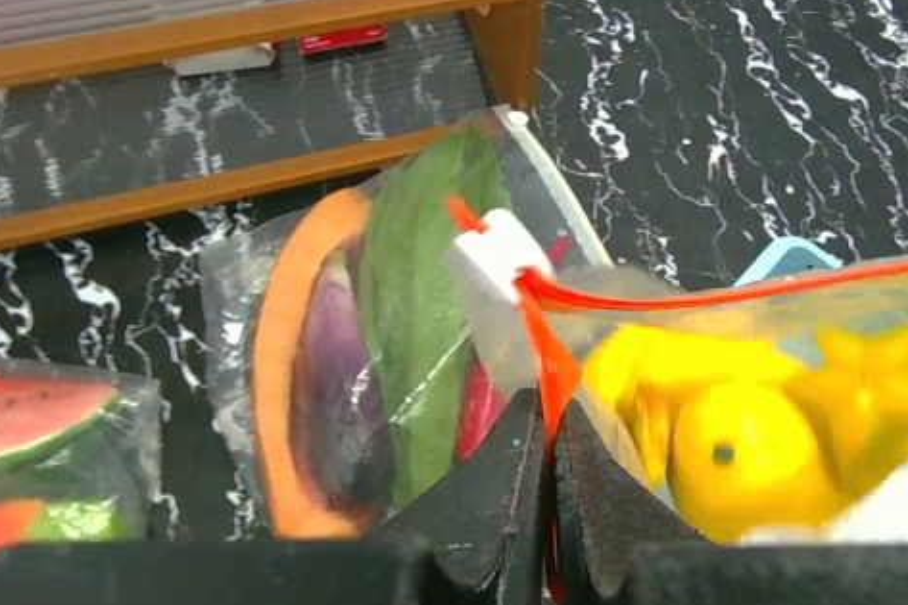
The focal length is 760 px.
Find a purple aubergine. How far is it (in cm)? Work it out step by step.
Location: (352, 446)
Edge pixels: (308, 391), (376, 375)
Size in the image = √((376 - 308)² + (391 - 375)²) = 70 px
Real size ≈ 4.0 cm
Distance from the camera = focal length × real size / size in the image = 760 × 4.0 / 70 = 43.4 cm
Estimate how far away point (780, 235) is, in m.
0.578
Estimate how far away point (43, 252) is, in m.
0.516
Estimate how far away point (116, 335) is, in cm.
49.6
